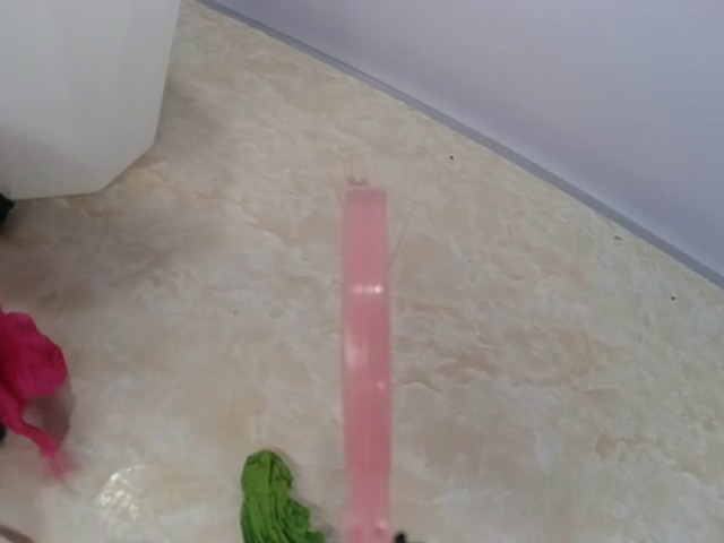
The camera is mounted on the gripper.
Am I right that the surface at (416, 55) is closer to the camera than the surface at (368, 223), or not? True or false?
False
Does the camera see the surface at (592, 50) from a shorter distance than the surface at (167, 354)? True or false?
False
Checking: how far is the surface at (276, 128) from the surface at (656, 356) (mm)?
363
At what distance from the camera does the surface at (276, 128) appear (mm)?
466
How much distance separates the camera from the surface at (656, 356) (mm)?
433
